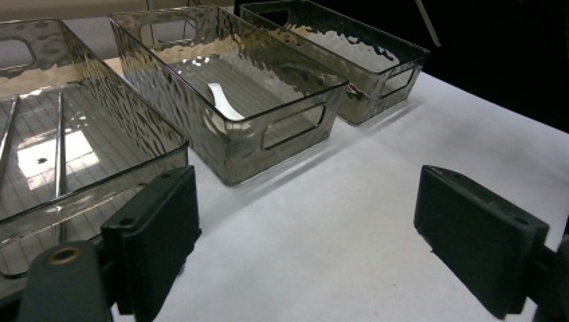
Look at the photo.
The point at 312,22 and the point at 192,134: which of them is farther from the lens?
Answer: The point at 312,22
The point at 282,295 closer than the point at 538,152? (Y/N)
Answer: Y
Compute the norm of the vector from the point at 489,129 to the point at 538,152.
Answer: 6.8 centimetres
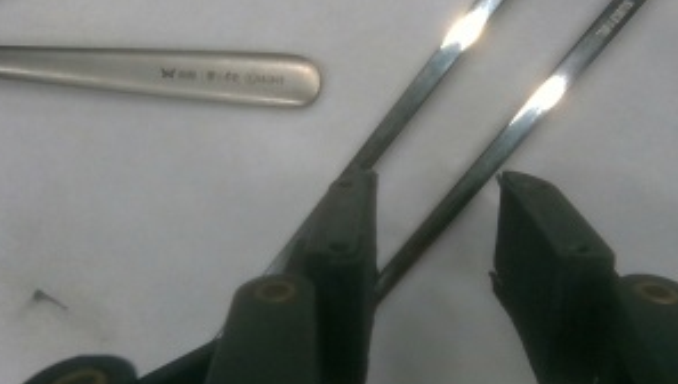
The point at 480,357 and the point at 546,232: which of them is farther from the lens?
Answer: The point at 480,357
Compute the norm of the vector from the point at 551,152 to the point at 546,232.
Answer: 5.3 centimetres
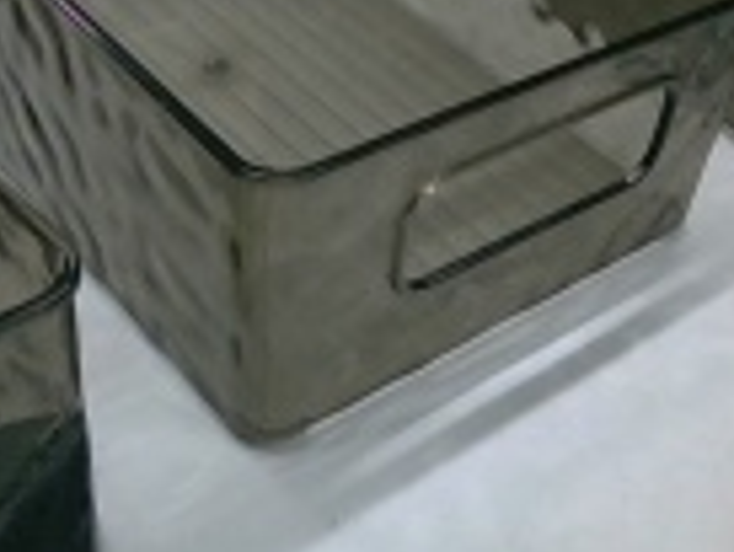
Compute the norm of the vector from the point at 318,302 to the point at 329,543.
Answer: 5.1 centimetres
